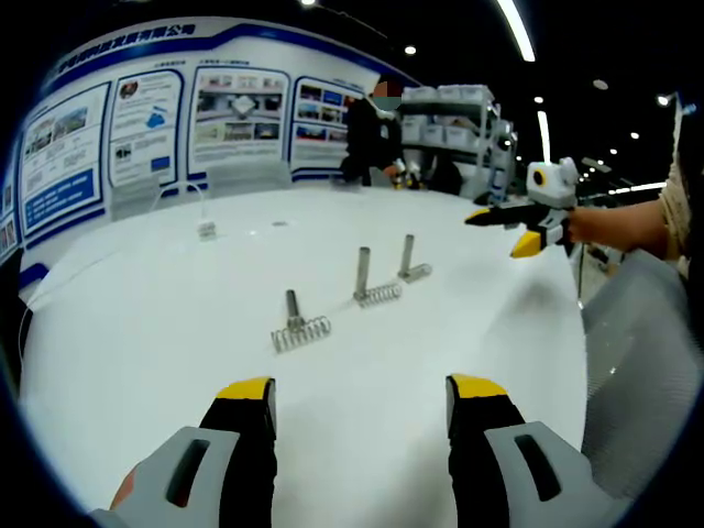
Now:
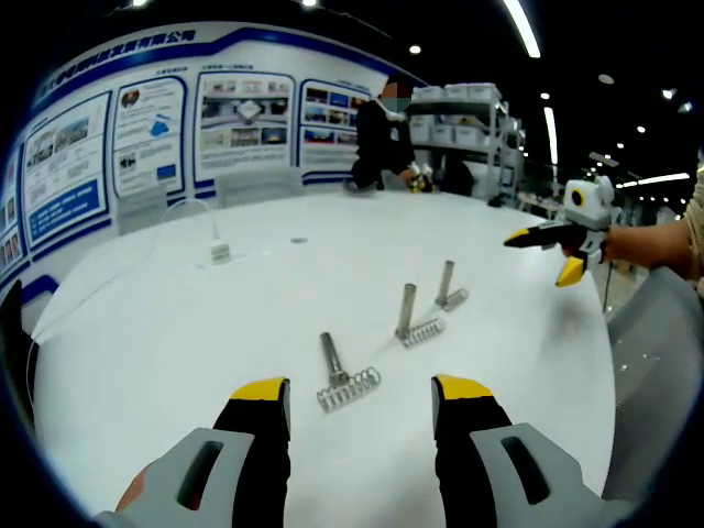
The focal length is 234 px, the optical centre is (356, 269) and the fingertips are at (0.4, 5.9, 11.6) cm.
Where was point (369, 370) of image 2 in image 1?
[321, 318]
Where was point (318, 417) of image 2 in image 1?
[270, 355]
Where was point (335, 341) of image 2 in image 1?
[298, 297]
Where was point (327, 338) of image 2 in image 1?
[291, 294]
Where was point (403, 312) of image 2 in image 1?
[359, 276]
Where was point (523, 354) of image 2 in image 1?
[480, 321]
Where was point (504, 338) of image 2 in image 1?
[461, 306]
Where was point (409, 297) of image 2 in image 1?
[364, 259]
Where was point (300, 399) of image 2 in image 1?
[257, 345]
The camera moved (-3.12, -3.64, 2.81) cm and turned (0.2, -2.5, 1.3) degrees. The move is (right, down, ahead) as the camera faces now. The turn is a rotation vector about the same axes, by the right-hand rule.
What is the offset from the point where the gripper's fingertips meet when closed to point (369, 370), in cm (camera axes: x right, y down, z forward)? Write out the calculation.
Match in image 1: (321, 318)
Lens distortion: too large to triangulate
Depth by eye ≈ 18.7 cm
Right of the camera ≈ 1.1 cm
Down from the camera ≈ 8.6 cm
Offset = (right, down, depth) − fingertips = (1.1, 8.6, 18.7) − (0.4, 5.9, 11.6) = (0.7, 2.7, 7.1) cm
Would closing now pinch that exact spot? no
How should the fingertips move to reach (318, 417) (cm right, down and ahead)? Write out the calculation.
Match in image 1: (270, 355)
Lens distortion: too large to triangulate
Depth by eye ≈ 14.5 cm
Right of the camera ≈ -2.8 cm
Down from the camera ≈ 10.8 cm
Offset = (right, down, depth) − fingertips = (-2.8, 10.8, 14.5) − (0.4, 5.9, 11.6) = (-3.2, 4.9, 2.9) cm
Would closing now pinch that exact spot? no
